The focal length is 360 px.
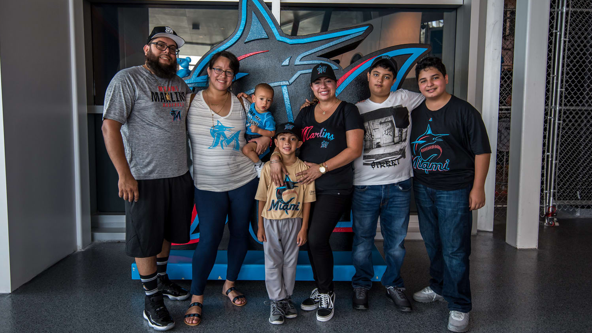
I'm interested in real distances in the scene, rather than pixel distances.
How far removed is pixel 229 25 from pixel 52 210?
2.48 m

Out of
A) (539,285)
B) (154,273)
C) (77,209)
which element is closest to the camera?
(154,273)

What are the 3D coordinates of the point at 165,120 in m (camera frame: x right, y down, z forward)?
(-0.81, -0.28, 2.22)

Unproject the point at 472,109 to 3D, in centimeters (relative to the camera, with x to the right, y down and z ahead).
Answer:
(105, -34, 214)

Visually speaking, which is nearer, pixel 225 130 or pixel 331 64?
pixel 225 130

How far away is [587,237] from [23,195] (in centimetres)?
564

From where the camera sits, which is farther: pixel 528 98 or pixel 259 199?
pixel 528 98

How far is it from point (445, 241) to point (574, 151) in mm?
4056

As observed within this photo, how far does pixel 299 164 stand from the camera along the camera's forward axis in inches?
91.0

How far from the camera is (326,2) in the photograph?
147 inches

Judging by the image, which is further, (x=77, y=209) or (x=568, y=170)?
(x=568, y=170)

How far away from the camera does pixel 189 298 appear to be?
2.62 meters

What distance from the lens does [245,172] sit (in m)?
2.43

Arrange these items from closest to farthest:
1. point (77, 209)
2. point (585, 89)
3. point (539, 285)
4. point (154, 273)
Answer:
1. point (154, 273)
2. point (539, 285)
3. point (77, 209)
4. point (585, 89)

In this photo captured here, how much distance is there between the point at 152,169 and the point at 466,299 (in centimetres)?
209

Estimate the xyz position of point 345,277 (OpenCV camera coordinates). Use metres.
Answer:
(0.38, 0.84, 2.74)

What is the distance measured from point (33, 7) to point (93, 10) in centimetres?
94

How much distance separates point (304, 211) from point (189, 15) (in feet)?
8.83

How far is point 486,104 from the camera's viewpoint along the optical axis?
13.4ft

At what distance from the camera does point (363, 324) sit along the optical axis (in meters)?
2.27

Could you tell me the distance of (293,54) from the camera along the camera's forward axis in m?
3.24

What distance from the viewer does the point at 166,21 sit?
150 inches

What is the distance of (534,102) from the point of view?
3.58 m
